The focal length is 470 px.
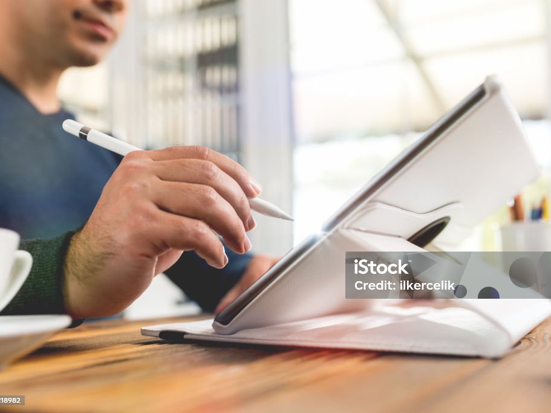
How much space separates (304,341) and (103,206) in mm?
221

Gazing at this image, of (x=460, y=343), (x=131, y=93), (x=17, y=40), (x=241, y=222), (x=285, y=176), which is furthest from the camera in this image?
(x=131, y=93)

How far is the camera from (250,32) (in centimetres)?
190

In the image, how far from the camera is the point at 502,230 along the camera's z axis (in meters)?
0.88

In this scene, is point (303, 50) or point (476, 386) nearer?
point (476, 386)

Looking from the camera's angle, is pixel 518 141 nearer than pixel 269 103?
Yes

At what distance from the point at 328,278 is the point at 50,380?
21 cm

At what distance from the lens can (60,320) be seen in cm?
29

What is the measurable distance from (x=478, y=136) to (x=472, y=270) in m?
0.12

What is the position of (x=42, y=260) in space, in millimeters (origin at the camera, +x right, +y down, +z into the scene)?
(-220, 51, 448)

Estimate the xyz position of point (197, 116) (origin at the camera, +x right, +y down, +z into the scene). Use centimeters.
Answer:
(-35, -41, 212)

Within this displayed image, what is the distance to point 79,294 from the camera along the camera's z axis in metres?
0.46

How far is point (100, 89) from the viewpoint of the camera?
210cm

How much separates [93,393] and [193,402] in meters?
0.06

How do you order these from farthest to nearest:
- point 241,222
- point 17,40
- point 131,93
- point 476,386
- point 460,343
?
1. point 131,93
2. point 17,40
3. point 241,222
4. point 460,343
5. point 476,386

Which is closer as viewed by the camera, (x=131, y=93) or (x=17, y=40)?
(x=17, y=40)

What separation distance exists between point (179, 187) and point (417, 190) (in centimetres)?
20

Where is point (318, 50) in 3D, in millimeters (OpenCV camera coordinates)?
(183, -664, 1990)

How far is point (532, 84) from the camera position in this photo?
1.48 meters

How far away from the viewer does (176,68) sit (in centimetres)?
219

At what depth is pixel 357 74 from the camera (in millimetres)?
1889

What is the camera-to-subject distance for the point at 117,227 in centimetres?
42

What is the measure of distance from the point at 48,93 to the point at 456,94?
1.41 metres
